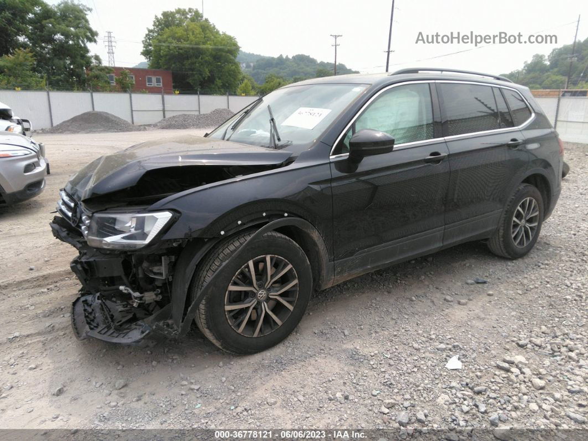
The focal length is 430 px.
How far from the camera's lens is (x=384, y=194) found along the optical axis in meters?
3.36

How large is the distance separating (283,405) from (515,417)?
4.33ft

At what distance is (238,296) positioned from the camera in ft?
9.32

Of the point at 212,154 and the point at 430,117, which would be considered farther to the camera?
the point at 430,117

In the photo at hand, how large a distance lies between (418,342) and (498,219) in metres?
1.89

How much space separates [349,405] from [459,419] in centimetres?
61

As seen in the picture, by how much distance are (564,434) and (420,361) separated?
2.92 ft

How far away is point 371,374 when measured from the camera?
2816 millimetres

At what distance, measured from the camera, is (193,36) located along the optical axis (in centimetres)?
6203

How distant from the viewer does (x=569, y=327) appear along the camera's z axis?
337cm

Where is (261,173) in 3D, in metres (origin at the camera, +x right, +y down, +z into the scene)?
(-0.22, -0.32, 2.89)

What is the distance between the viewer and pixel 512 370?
2.83 metres

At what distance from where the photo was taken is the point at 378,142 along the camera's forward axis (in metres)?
3.01

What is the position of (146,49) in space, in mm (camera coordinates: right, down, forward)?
(-23397, -27231, 68438)

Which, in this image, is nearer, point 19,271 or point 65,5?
point 19,271

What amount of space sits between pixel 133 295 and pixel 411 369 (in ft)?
6.12

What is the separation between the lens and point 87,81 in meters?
44.5

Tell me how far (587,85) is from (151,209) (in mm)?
66255

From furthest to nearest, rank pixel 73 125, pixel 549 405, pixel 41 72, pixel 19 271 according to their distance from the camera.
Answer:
pixel 41 72 → pixel 73 125 → pixel 19 271 → pixel 549 405

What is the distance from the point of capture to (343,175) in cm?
315

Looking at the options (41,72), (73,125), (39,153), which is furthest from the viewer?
(41,72)

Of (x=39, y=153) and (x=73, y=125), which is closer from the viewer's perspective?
(x=39, y=153)

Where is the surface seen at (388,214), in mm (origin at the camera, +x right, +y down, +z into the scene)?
(747, -44, 3422)
